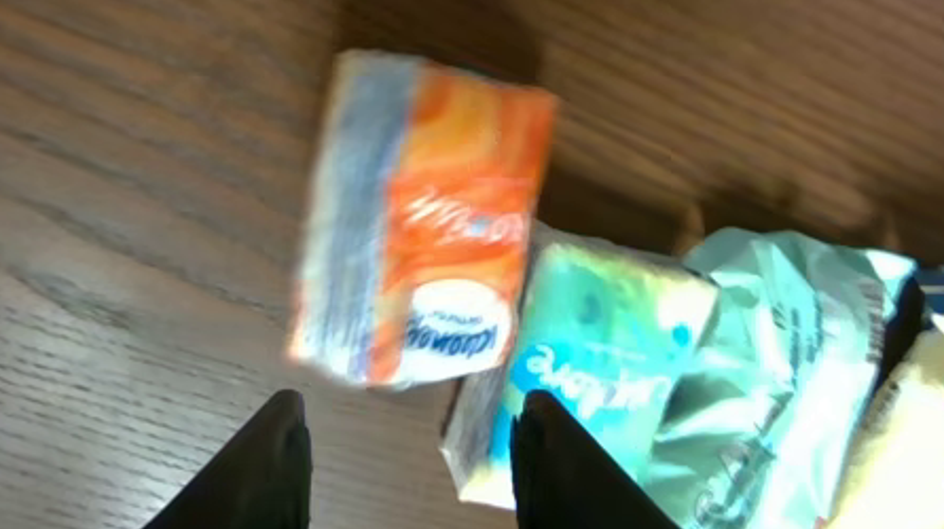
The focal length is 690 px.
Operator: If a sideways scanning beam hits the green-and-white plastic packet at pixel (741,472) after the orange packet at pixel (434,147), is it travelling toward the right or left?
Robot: right
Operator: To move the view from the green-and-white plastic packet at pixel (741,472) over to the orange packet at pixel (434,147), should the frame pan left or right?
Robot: left
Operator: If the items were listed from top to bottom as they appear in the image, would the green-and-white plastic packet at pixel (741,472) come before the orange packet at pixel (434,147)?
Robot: no
